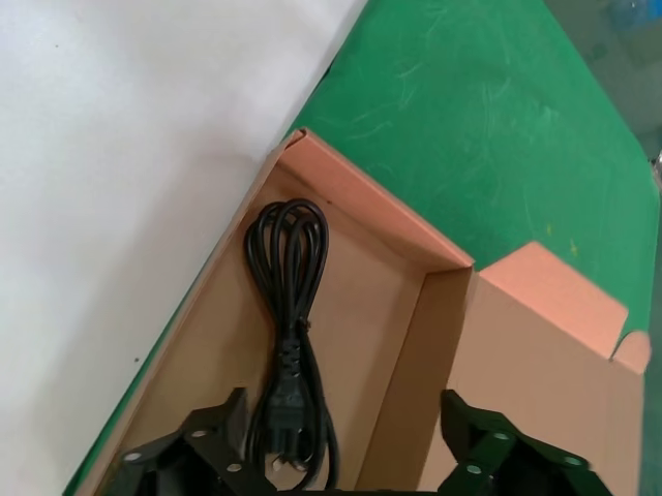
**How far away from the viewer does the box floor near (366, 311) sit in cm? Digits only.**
32.4

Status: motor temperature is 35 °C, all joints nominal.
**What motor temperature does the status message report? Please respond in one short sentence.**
The reported motor temperature is 35 °C.

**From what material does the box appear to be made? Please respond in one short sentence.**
The box appears to be made of brown cardboard.

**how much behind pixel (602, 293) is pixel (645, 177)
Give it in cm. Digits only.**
31.3

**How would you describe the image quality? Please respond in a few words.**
Slightly soft, with adequate lighting.

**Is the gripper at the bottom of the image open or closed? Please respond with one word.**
Open

